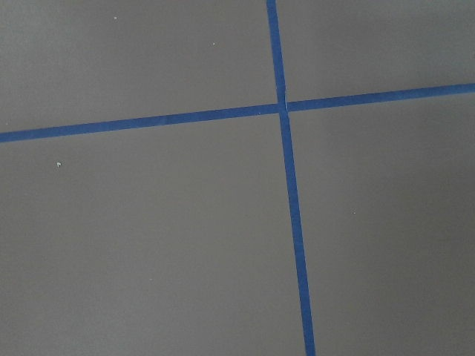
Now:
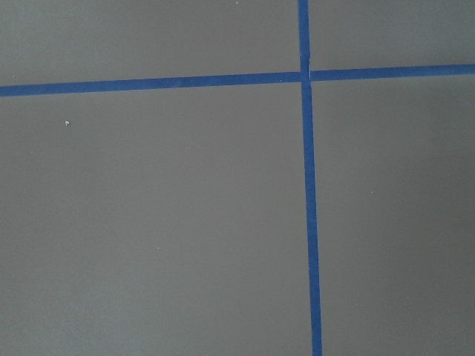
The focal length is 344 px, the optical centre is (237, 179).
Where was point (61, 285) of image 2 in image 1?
[57, 322]
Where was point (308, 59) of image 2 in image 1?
[284, 92]
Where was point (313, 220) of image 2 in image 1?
[300, 244]
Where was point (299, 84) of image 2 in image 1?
[277, 114]
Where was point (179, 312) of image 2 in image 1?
[174, 343]
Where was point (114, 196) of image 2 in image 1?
[106, 232]
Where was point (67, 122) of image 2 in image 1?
[58, 163]
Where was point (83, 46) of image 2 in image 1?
[71, 91]
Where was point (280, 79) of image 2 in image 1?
[259, 112]
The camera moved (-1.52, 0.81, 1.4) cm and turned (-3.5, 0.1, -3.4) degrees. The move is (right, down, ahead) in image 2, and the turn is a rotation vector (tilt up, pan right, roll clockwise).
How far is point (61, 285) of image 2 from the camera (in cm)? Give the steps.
In image 1: (57, 322)
Lens distortion: small
With the camera's turn undone = (57, 322) rotated by (3.5, -0.1, 3.4) degrees = (53, 287)
Parallax in x = 53 - 61 = -8 px, too small to triangulate
Depth ≈ 34.8 cm
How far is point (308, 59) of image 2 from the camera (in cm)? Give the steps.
In image 1: (284, 92)
Lens distortion: small
With the camera's turn undone = (284, 92) rotated by (3.5, -0.1, 3.4) degrees = (290, 72)
Parallax in x = 290 - 308 = -18 px
Pixels from centre = 290 - 237 = 53 px
Depth = (focal length * move right - pixels from centre * move ahead) / parallax = (344 * (-1.52) - 53 * 1.4) / (-18) = (-522.88 - 74.2) / (-18) = -597.08 / (-18) = 33.2 cm
